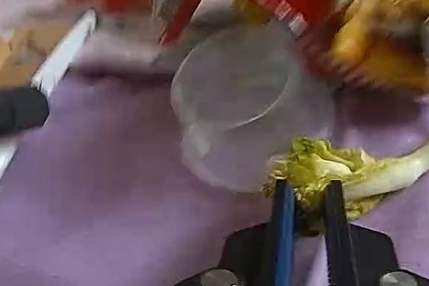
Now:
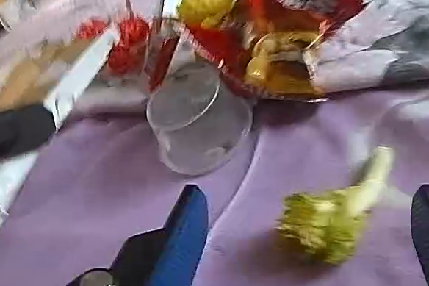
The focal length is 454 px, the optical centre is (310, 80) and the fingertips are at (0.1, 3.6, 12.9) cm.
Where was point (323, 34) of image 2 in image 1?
out of view
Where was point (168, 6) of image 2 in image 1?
out of view
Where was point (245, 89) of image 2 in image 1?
[331, 68]
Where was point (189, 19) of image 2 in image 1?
out of view
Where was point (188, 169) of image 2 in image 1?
[221, 174]
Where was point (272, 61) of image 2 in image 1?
[372, 31]
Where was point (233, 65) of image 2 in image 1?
[319, 30]
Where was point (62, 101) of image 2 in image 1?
[56, 75]
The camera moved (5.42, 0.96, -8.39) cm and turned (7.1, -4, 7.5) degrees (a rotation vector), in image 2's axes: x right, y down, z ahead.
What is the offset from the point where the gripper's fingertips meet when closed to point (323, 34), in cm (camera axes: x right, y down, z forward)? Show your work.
In image 1: out of view, so can't triangulate
Depth ≈ 26.1 cm
Right of the camera = (x - centre x) × depth / focal length = (323 - 310) × 26.1 / 454 = 0.7 cm
Down from the camera = (y - centre y) × depth / focal length = (34 - 80) × 26.1 / 454 = -2.6 cm
Offset = (right, down, depth) - fingertips = (0.7, -2.6, 26.1) - (0.1, 3.6, 12.9) = (0.6, -6.2, 13.2) cm
Is that point where the fingertips would close? no
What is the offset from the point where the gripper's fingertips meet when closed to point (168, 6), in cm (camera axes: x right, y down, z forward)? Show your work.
In image 1: out of view, so can't triangulate
Depth ≈ 31.8 cm
Right of the camera ≈ -10.4 cm
Down from the camera ≈ -5.4 cm
Offset = (right, down, depth) - fingertips = (-10.4, -5.4, 31.8) - (0.1, 3.6, 12.9) = (-10.5, -9.0, 18.9) cm
Is that point where the fingertips would close? no
